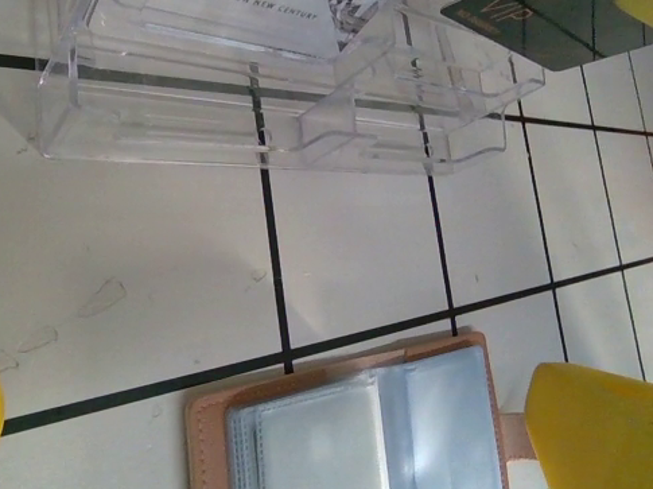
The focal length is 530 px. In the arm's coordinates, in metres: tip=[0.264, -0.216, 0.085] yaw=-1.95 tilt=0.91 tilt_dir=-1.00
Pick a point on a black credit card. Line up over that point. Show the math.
Black credit card: pixel (555, 15)
Going straight down, the gripper lands at: (102, 362)
Offset right in the image ≈ 0.106 m
Offset up in the image ≈ 0.106 m
Image right, in the arm's axes = (cos(yaw), sin(yaw)) = (cos(-1.95), sin(-1.95)) = (-0.370, -0.929)
Image up, in the arm's axes = (-sin(yaw), cos(yaw)) = (0.929, -0.370)
Move = offset right × image right + offset up × image up = 0.106 × (-0.370, -0.929) + 0.106 × (0.929, -0.370) = (0.059, -0.138) m
New position = tip + move = (0.264, -0.216) + (0.059, -0.138) = (0.323, -0.354) m
Distance to move = √(0.059² + (-0.138)²) = 0.150 m
Lined up before the move (within 0.02 m)? 0.150 ≥ 0.02, so no
